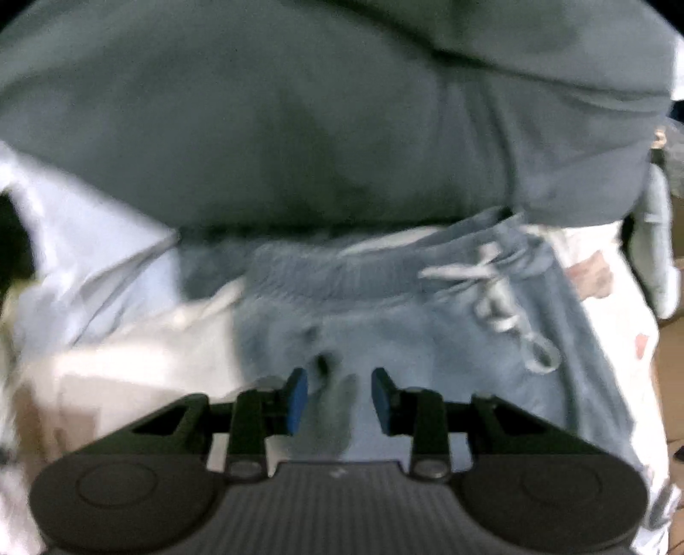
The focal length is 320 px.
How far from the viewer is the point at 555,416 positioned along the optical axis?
0.836 feet

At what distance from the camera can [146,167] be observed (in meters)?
0.187

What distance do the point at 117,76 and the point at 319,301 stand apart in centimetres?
22.3

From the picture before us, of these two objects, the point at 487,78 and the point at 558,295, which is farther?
the point at 558,295

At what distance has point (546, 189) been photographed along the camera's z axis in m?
0.322

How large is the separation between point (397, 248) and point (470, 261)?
0.081m

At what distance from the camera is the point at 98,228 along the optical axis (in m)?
0.152

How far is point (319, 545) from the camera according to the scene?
38 mm

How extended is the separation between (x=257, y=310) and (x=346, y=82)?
182mm

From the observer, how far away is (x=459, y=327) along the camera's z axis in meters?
0.255

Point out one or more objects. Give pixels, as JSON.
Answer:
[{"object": "white cord", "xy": [500, 299]}, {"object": "pale lilac garment", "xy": [86, 273]}]

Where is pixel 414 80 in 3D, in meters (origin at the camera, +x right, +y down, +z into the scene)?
(0.060, -0.175, 0.203)

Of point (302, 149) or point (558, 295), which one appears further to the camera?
point (558, 295)

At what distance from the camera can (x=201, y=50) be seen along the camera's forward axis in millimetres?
141

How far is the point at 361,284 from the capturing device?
24.0cm

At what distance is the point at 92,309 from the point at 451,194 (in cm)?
35.1

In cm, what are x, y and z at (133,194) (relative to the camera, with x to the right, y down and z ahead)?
(-16.1, -8.1, 19.8)
